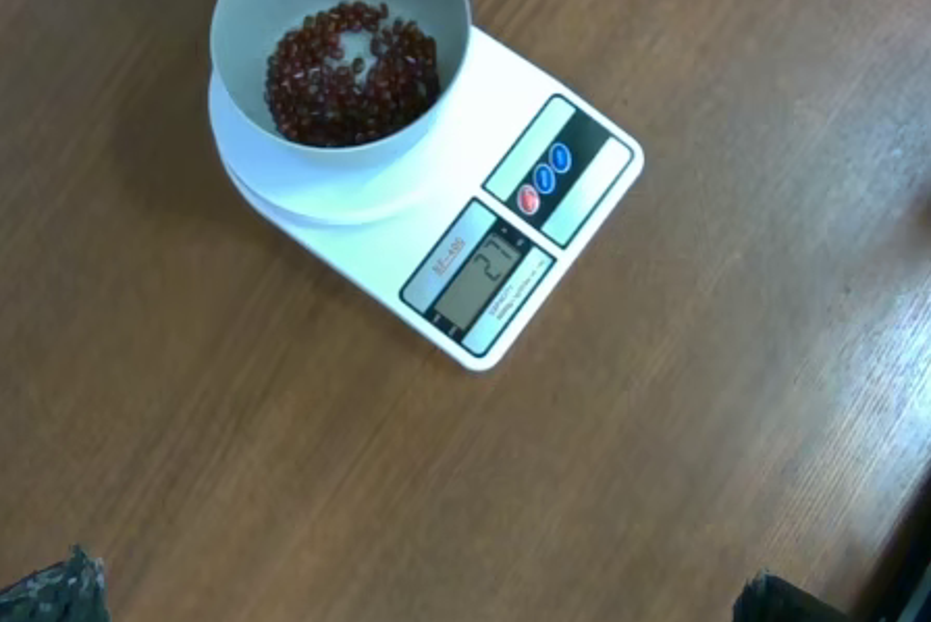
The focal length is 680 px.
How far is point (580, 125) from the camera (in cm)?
36.3
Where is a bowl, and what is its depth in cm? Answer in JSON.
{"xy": [235, 32], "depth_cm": 32.4}
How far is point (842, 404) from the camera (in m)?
0.351
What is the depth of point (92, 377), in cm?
37.7
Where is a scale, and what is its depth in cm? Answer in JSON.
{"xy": [454, 229], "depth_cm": 35.5}
